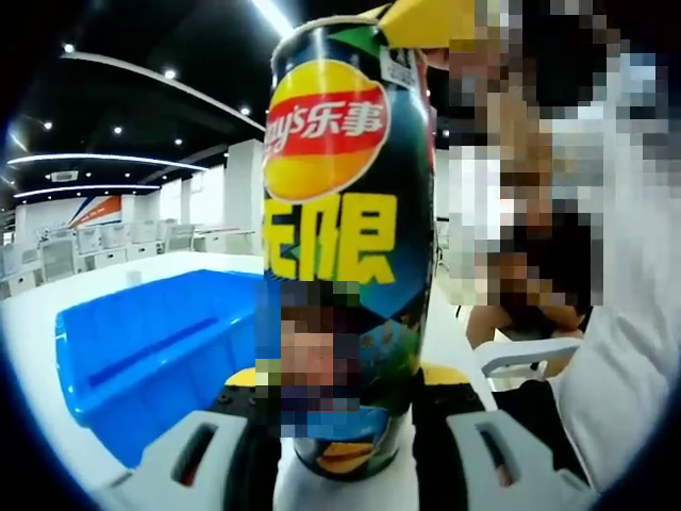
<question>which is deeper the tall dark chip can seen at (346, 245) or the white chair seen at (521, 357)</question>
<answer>The white chair</answer>
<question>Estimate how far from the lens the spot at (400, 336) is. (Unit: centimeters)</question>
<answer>7 centimeters</answer>
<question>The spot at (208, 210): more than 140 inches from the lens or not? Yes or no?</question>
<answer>Yes</answer>
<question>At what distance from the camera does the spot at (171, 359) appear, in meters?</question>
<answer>0.07 meters</answer>
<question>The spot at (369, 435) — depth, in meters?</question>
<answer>0.07 meters</answer>
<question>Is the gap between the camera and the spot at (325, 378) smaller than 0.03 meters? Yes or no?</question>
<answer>No</answer>
